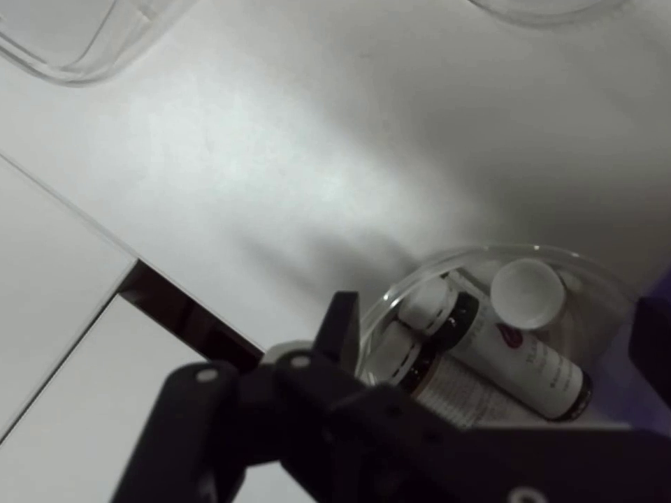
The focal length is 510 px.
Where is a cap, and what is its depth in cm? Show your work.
Position in the image: (428, 304)
Endpoints: (412, 291), (446, 318)
Apparent size = √((446 - 412)² + (318 - 291)²) = 43 px
Actual size ≈ 1.6 cm
Depth = focal length · actual size / apparent size = 510 · 1.6 / 43 = 19.0 cm
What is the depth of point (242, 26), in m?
0.218
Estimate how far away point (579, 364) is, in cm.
24.2
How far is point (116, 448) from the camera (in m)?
0.249
